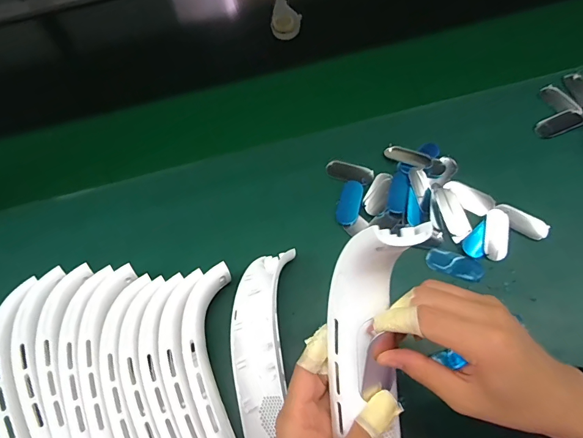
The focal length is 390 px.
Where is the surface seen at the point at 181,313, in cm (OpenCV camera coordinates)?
(-10.9, 9.3, 38.0)

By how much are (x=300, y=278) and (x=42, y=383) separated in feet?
0.887

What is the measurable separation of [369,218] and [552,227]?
19.8 cm

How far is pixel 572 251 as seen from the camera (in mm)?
428

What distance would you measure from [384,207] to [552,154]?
8.36 inches

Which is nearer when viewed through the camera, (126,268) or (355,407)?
(355,407)

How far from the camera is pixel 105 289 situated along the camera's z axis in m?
0.400

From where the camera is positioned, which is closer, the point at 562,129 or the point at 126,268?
the point at 126,268

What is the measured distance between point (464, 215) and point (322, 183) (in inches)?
6.49

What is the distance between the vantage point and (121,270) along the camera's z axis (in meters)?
0.414

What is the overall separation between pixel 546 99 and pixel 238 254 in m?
0.438

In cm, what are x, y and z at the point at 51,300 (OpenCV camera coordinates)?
(-24.6, 8.3, 39.1)

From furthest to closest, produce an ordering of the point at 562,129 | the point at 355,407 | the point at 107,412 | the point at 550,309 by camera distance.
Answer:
the point at 562,129 → the point at 550,309 → the point at 107,412 → the point at 355,407

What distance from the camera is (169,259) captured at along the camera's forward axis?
0.420m

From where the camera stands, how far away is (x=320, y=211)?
18.23 inches

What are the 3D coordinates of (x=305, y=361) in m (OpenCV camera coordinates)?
(0.010, 0.101, 0.275)

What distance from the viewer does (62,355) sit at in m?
0.365

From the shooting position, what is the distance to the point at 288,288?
16.75 inches

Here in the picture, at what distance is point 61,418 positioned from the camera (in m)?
0.339

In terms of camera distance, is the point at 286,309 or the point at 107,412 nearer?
the point at 107,412

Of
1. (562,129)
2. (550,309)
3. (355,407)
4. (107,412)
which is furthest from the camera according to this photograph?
(562,129)

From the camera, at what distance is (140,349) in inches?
14.35

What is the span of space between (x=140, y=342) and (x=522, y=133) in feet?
1.644
